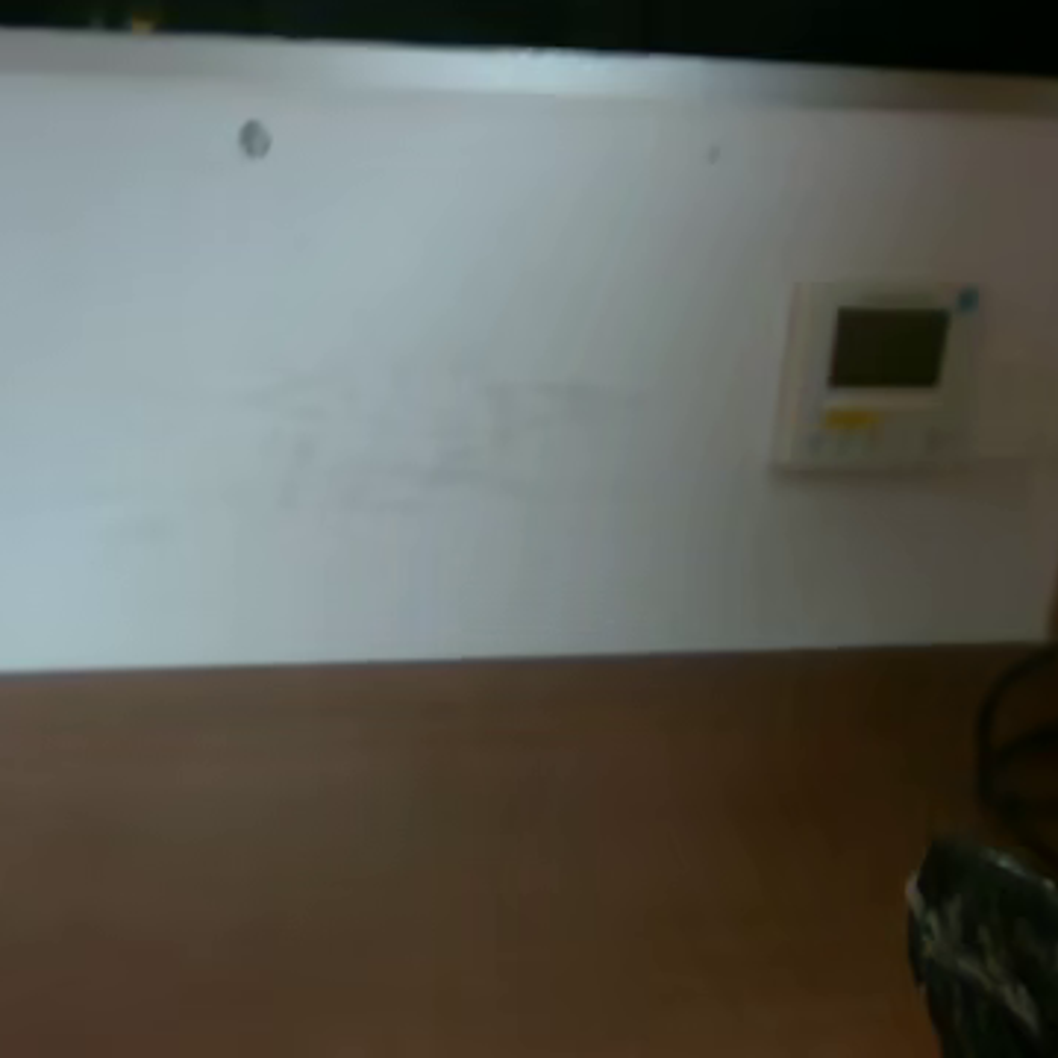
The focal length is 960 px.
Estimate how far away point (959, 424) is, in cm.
66.6
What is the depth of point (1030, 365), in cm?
66.3
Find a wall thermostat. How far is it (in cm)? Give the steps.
Pixel: (880, 377)
Edges: (878, 286), (878, 465)
Span in pixels = 465 - 286 = 179 px
Actual span ≈ 12.3 cm
Distance from the camera = focal length * actual span / span in pixels = 960 * 12.3 / 179 = 66.0 cm
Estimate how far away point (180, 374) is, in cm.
59.6
